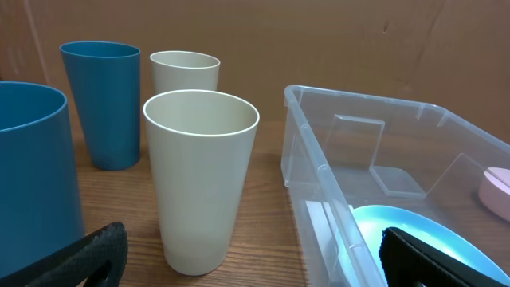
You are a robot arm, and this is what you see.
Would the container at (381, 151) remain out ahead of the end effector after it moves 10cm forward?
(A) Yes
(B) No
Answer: A
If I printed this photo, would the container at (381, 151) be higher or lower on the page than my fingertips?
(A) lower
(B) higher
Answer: B
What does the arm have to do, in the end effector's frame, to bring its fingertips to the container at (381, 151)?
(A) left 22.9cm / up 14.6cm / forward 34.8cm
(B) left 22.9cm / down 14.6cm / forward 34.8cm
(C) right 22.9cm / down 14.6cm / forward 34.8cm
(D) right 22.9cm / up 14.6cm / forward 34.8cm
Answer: C
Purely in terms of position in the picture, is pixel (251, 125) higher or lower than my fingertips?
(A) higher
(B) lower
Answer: A
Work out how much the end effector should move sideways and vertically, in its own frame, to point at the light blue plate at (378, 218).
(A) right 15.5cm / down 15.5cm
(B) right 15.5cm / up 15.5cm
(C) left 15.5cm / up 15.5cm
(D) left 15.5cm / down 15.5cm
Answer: A
